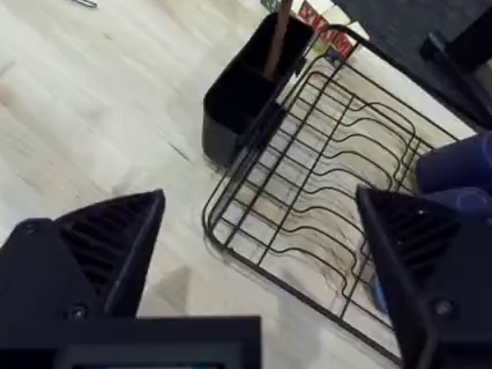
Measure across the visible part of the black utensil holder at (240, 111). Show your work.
Physical size ≈ 17.5 cm
Edge pixels: (207, 155), (305, 25)
Apparent size = √((305 - 207)² + (155 - 25)²) = 163 px
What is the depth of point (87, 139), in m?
0.481
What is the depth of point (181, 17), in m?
0.565
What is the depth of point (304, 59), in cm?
45.2
